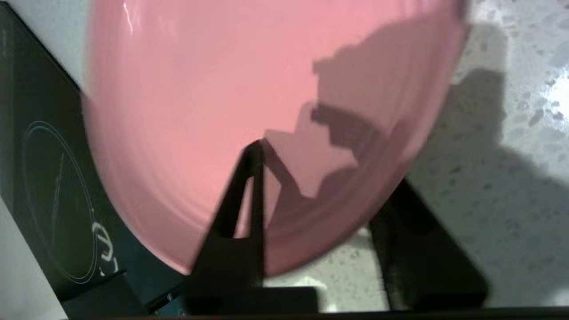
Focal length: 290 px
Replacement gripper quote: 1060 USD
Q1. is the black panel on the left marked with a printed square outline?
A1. No, the outline printed on it is a circle.

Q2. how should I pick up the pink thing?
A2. Grip it gently by its rim and keep it level as you lift.

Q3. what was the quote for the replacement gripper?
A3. 1060 USD

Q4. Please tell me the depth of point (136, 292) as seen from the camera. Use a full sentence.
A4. Relative to the camera, point (136, 292) sits at a depth of 0.260 meters.

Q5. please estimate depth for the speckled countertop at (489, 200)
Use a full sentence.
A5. The distance between the lens and the speckled countertop at (489, 200) is 0.106 meters.

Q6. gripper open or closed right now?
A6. It's open, with a clear gap between the two black fingers.

